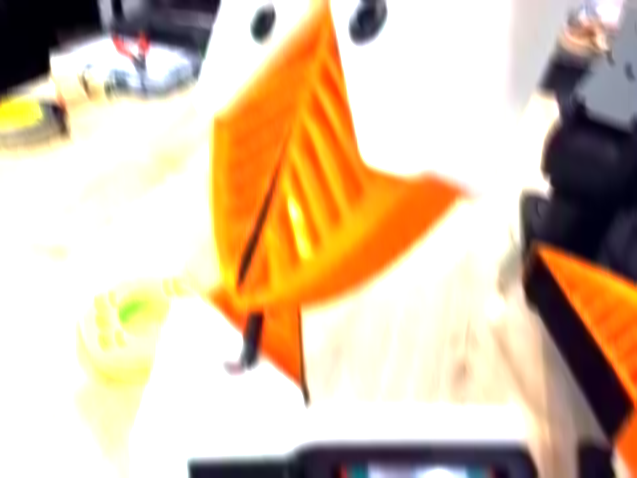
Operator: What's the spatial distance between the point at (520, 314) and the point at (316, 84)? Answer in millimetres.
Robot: Approximately 348 mm.
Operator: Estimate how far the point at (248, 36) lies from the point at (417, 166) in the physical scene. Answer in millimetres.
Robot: I'd say 79 mm.
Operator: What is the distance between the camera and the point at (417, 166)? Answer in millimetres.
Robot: 103 mm, roughly.
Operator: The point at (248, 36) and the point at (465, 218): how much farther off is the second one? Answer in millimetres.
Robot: Something like 376 mm.
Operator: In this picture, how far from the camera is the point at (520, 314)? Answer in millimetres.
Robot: Roughly 416 mm.
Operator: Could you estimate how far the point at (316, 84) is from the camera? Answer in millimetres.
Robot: The camera is 132 mm from the point at (316, 84).
